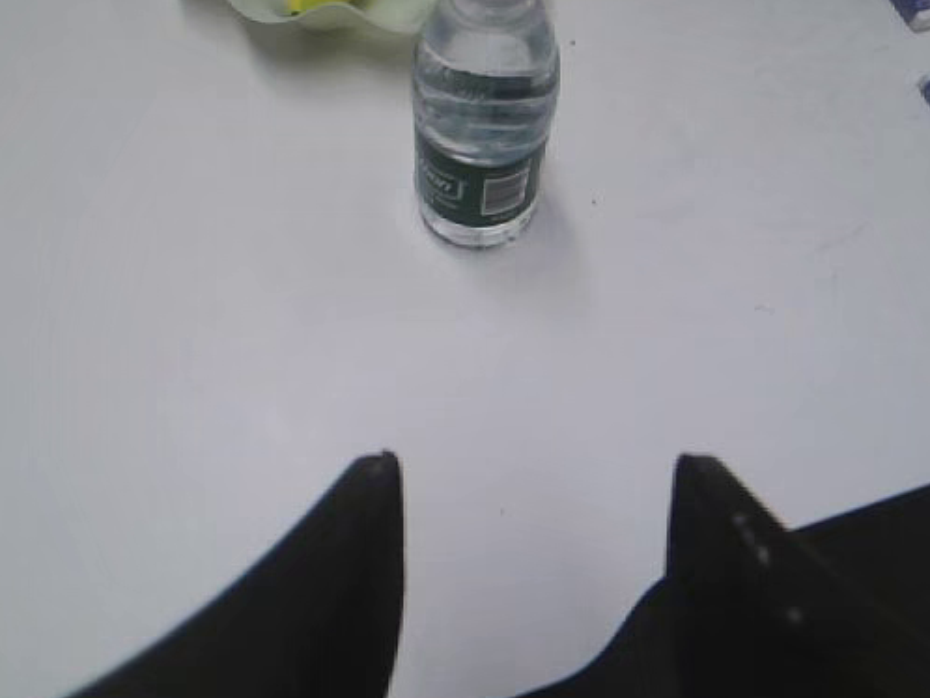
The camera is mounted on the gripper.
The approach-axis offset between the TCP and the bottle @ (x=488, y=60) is 23 cm.
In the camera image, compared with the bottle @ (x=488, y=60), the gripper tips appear lower.
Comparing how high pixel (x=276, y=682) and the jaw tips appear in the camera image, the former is lower.
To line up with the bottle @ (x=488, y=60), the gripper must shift left.
